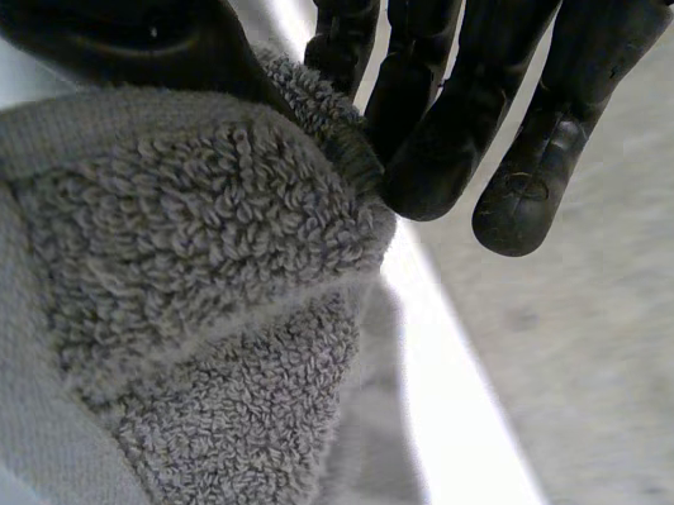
Give me the range from the camera to the point at column 431, row 466.
Around 40.0 centimetres
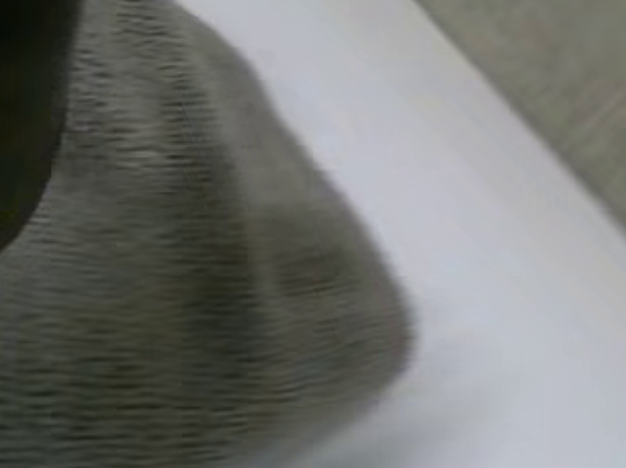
Give me the range from the camera to the point at column 567, row 11.
Around 66.6 centimetres
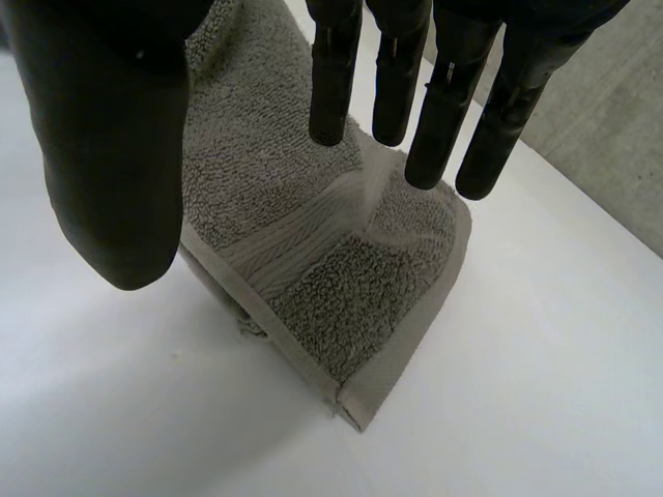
Give me the range from the camera to the point at column 578, row 177.
Around 56.1 centimetres
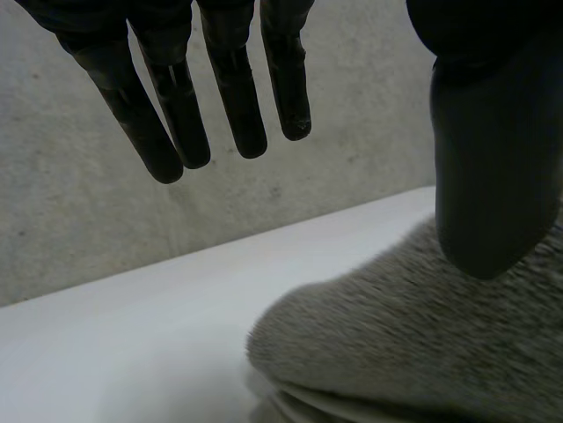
Give me the range from the camera to the point at column 75, row 165.
Around 52.6 centimetres
